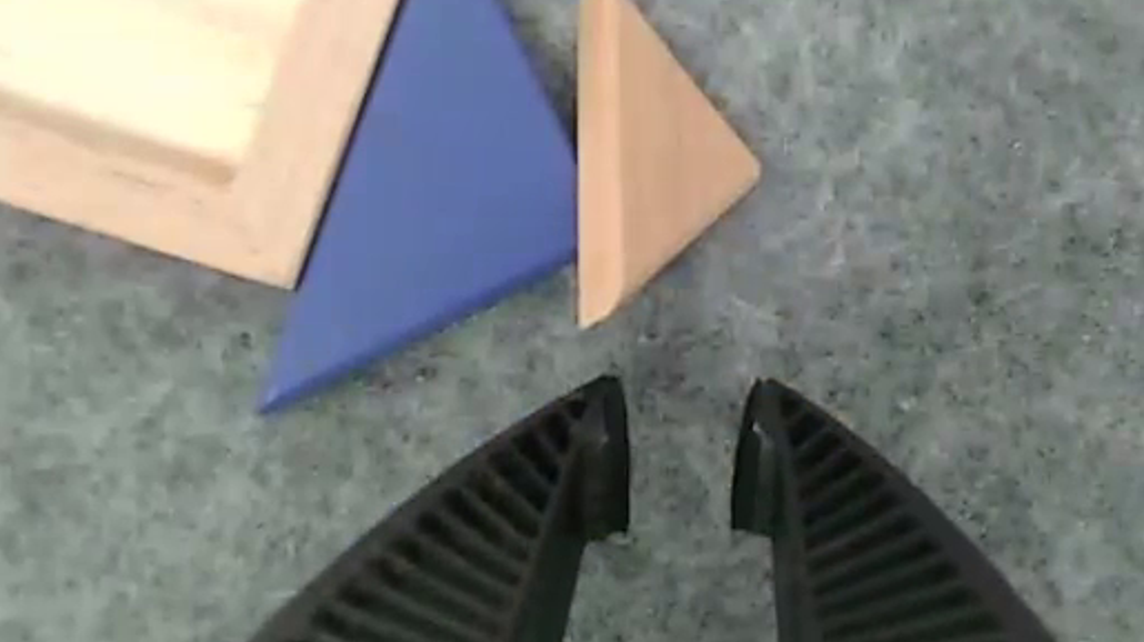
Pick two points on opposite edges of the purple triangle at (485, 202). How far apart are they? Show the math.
Real size ≈ 3.1 cm
Opposite edges: (345, 152), (576, 236)
Size in pixels = sqrt((576 - 345)^2 + (236 - 152)^2) = 246 px
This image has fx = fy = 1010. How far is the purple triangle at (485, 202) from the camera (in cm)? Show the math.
Depth = focal length * real size / size in pixels = 1010 * 3.1 / 246 = 12.7 cm
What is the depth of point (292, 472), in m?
0.129
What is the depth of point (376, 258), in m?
0.126
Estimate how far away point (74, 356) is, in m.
0.125
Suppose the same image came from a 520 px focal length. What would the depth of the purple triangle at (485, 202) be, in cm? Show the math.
Depth = focal length * real size / size in pixels = 520 * 3.1 / 246 = 6.6 cm
